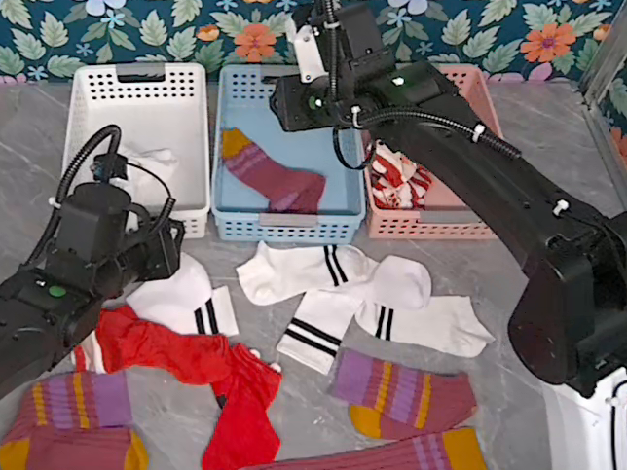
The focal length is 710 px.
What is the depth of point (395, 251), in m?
1.013
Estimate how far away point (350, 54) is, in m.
0.712
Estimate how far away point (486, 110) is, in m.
1.093
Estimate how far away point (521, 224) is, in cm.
56.3
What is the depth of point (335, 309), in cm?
96.2
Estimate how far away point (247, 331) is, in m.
0.945
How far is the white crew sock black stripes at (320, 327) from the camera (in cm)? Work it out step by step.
Physical size: about 11.1 cm
Edge pixels: (301, 364), (338, 290)
Apparent size = sqrt((338 - 301)^2 + (364 - 290)^2) = 83 px
Depth = focal length * physical size / apparent size = 710 * 11.1 / 83 = 95.0 cm
